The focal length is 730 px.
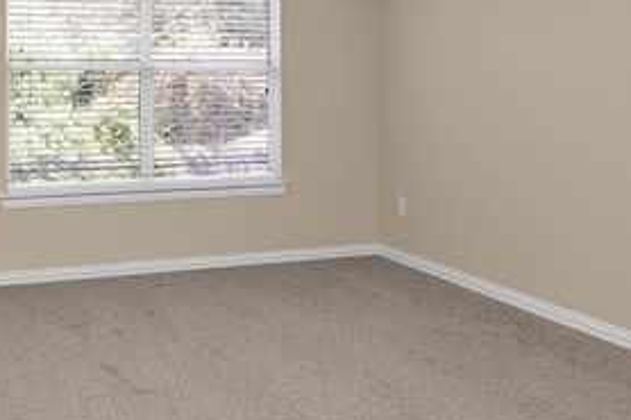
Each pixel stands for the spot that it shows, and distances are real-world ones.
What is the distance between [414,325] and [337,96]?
1.82 m

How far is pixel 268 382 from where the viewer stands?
3.00 meters

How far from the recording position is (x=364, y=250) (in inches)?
207

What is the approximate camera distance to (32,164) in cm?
412

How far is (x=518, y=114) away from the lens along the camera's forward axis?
417 centimetres

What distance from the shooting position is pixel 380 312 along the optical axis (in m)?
4.02

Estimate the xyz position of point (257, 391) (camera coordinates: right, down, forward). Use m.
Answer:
(-0.24, 0.68, 2.91)

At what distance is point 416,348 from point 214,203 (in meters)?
1.71

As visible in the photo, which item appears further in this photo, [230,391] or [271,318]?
[271,318]

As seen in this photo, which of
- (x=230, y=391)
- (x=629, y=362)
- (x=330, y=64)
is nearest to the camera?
(x=230, y=391)

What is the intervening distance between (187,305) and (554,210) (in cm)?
192

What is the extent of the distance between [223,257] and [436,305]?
134 cm

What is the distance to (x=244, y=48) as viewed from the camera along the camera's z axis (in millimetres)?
4739

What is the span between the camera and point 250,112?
4824mm

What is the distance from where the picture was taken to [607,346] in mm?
3734

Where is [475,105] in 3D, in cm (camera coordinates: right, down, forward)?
(88, -62, 444)

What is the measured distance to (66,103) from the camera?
4160mm

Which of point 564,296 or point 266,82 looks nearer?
point 564,296

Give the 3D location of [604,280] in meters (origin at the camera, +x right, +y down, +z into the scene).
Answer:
(1.28, 0.30, 3.80)

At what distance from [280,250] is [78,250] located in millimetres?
1359

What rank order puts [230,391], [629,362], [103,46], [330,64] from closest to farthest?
1. [230,391]
2. [629,362]
3. [103,46]
4. [330,64]

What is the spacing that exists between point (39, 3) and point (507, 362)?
3.06 meters
